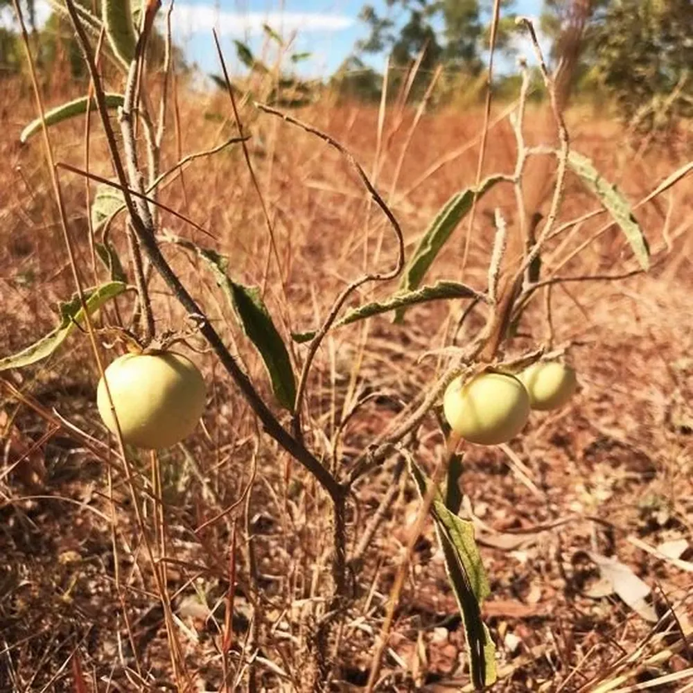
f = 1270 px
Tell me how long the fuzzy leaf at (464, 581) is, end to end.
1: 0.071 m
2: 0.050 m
1: 0.071 m
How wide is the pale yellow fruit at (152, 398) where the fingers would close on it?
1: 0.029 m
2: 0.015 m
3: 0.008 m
1: 0.029 m
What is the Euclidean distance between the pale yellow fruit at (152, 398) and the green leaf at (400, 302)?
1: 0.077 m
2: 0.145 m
1: 0.077 m
